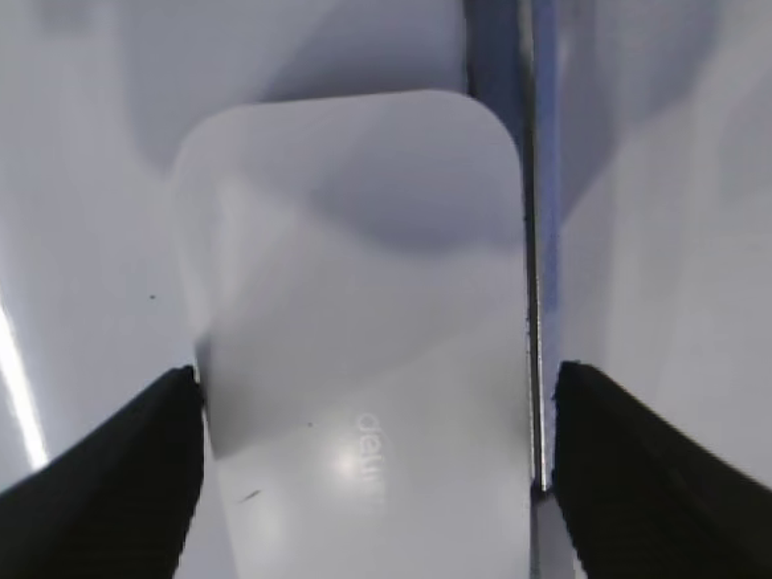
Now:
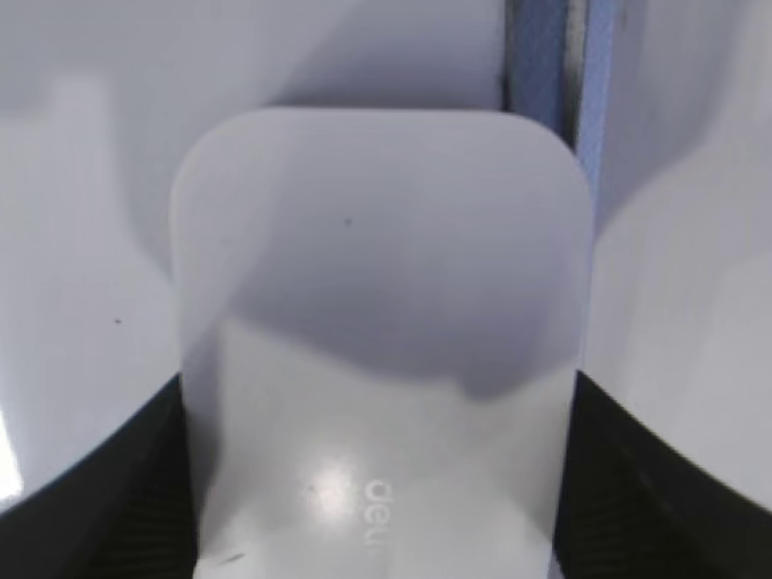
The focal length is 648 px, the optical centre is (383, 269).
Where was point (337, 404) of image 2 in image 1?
[334, 356]
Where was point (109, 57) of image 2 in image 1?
[136, 72]
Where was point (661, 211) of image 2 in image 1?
[632, 187]
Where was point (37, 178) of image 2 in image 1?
[78, 179]
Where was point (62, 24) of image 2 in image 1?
[97, 46]
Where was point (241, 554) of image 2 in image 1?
[258, 491]
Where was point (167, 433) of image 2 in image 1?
on the gripper
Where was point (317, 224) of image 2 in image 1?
[310, 197]
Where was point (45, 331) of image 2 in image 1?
[87, 315]
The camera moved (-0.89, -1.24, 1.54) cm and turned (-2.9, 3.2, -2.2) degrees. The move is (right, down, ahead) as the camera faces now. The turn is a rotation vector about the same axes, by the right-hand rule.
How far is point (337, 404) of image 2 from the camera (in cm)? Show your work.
Match in image 1: (334, 356)
Lens distortion: small
Without the rotation = (334, 356) rotated by (2.9, -3.2, 2.2) degrees = (295, 321)
Parallax in y = 321 - 404 = -83 px
Pixels from centre = 321 - 269 = 52 px
Depth = (focal length * move down - pixels from centre * move ahead) / parallax = (648 * (-1.24) - 52 * 1.54) / (-83) = (-803.52 - 80.08) / (-83) = -883.6 / (-83) = 10.6 cm
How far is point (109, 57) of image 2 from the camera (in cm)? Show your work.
Match in image 1: (136, 72)
Lens distortion: small
Without the rotation = (136, 72) rotated by (2.9, -3.2, 2.2) degrees = (98, 20)
Parallax in y = 20 - 57 = -37 px
Pixels from centre = 20 - 269 = -249 px
Depth = (focal length * move down - pixels from centre * move ahead) / parallax = (648 * (-1.24) - (-249) * 1.54) / (-37) = (-803.52 - (-383.46)) / (-37) = -420.06 / (-37) = 11.4 cm
